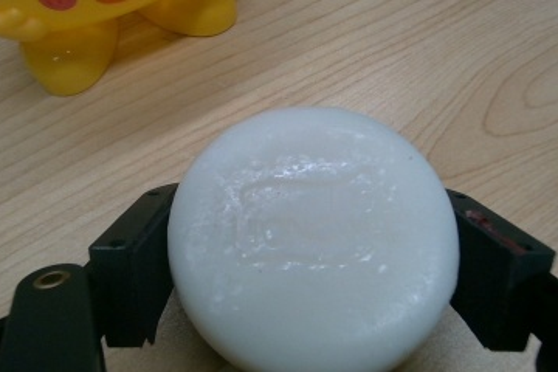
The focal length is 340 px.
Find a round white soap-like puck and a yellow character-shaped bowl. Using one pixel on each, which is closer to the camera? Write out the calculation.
Round white soap-like puck: pixel (312, 231), depth ≈ 6.4 cm
Yellow character-shaped bowl: pixel (61, 22), depth ≈ 10.3 cm
Depths: 6.4 < 10.3
Closer to the camera: round white soap-like puck
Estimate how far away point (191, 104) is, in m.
0.13
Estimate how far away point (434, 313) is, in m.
0.06
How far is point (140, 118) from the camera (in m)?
0.13
